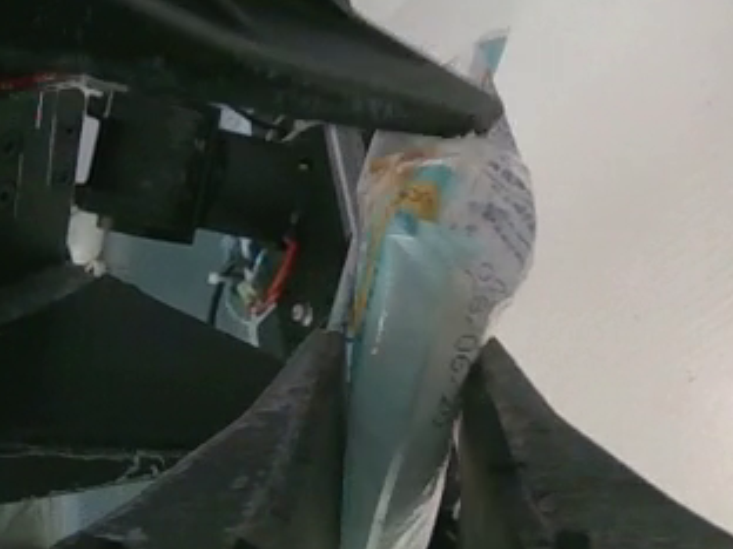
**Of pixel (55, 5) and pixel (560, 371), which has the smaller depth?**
Pixel (55, 5)

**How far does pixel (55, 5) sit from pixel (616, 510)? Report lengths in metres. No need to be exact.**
0.09 meters

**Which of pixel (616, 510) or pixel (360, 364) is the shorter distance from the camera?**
Pixel (616, 510)

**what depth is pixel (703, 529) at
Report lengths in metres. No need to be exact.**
0.08 meters

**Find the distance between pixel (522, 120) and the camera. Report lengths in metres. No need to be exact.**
0.47 meters

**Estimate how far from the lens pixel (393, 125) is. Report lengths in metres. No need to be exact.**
0.14 meters

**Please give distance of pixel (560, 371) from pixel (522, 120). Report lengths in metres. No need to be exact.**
0.12 meters

